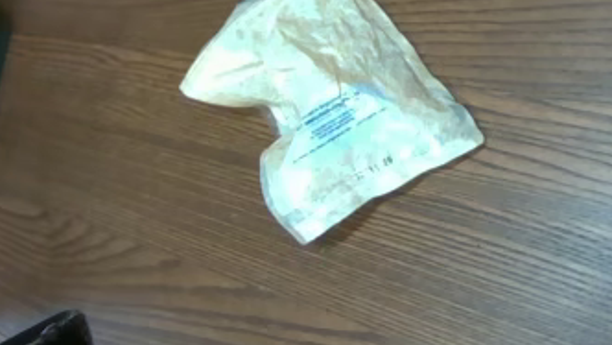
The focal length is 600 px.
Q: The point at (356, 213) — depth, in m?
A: 0.403 metres
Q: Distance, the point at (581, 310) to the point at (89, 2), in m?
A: 0.524 metres
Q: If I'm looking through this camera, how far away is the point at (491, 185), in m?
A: 0.353 metres
